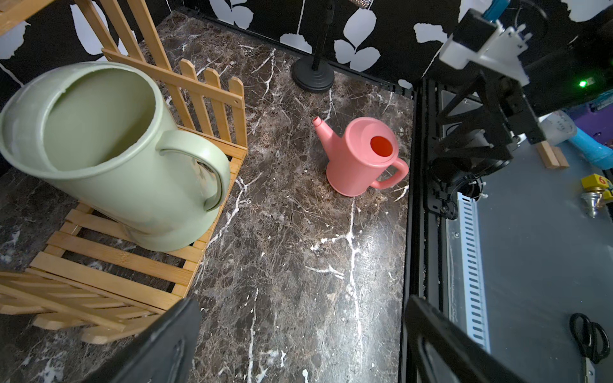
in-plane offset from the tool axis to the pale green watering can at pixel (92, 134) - 0.204 m to the left, 0.035 m up
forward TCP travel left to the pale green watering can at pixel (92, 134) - 0.146 m
